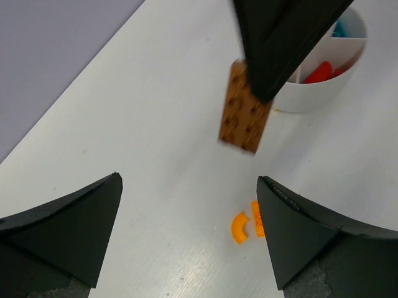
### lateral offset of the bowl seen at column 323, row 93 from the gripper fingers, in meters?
0.169 meters to the right

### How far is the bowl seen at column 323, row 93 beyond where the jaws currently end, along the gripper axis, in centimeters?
18.2 centimeters

